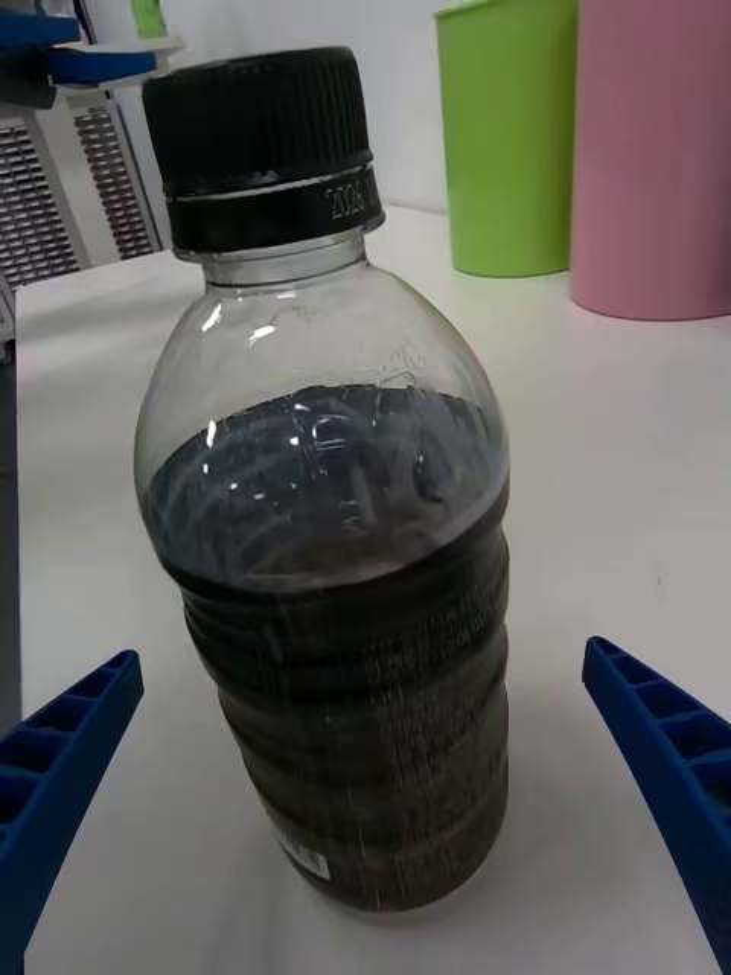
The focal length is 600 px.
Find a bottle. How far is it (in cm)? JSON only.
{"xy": [328, 495], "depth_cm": 8.8}
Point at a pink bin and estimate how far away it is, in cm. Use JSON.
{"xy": [654, 113], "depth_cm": 38.5}
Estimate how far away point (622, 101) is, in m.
0.40
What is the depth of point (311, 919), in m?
0.15
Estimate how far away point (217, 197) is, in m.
0.08
